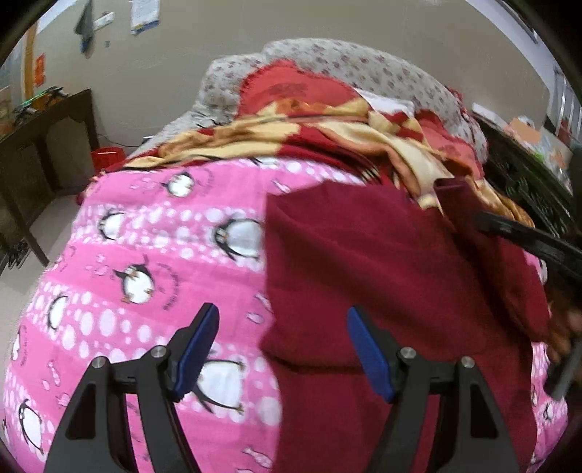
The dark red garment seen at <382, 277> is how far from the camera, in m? 0.185
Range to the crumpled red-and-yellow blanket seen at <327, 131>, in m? 0.323
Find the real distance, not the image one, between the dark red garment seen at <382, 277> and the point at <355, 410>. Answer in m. 0.118
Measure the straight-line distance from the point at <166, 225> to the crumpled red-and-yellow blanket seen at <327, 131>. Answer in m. 0.281
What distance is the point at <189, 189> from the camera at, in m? 0.242
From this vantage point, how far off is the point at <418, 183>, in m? 0.260
